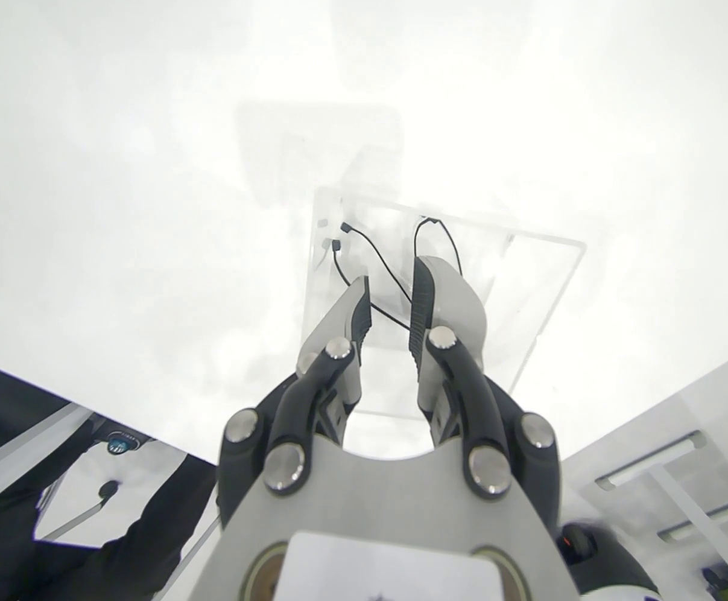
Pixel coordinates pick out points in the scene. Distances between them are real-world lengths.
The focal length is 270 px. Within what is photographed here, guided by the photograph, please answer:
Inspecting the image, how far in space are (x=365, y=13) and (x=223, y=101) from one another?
2.58 inches

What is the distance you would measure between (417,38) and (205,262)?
0.455 feet

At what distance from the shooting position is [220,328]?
0.163 m

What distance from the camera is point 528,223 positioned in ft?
0.406

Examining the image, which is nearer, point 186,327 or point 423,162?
point 423,162

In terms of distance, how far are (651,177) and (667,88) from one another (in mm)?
36

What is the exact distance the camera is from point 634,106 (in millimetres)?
97

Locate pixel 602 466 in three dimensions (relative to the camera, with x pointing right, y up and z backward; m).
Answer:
(1.099, -0.755, -1.203)

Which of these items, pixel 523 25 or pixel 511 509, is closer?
pixel 511 509

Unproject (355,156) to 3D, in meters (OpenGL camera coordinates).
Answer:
(-0.003, 0.065, -0.115)

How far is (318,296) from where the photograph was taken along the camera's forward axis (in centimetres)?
15.0

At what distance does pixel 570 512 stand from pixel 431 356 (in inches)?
77.96

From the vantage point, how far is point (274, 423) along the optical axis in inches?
2.86

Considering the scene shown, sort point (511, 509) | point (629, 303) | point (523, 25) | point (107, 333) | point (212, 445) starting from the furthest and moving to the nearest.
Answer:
point (212, 445) → point (107, 333) → point (629, 303) → point (523, 25) → point (511, 509)

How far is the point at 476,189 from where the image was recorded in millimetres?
118

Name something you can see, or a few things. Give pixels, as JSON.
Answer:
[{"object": "zip tie", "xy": [379, 257]}, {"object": "clear plate", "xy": [542, 292]}]

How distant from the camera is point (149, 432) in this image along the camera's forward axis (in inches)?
8.06

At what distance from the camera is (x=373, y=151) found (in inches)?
4.47
